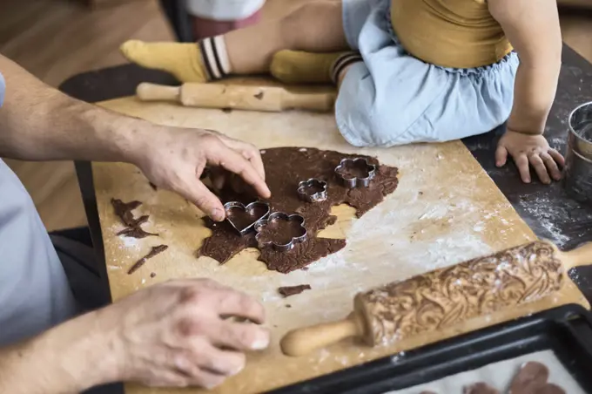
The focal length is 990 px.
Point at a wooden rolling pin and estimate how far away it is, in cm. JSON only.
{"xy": [235, 98], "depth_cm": 140.6}
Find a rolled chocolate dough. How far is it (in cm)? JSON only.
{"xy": [291, 203], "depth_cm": 123.2}
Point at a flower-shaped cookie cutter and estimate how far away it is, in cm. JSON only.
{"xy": [292, 236], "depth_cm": 117.9}
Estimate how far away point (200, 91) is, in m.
1.42
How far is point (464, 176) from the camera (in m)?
1.25
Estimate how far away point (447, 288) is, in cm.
102.0
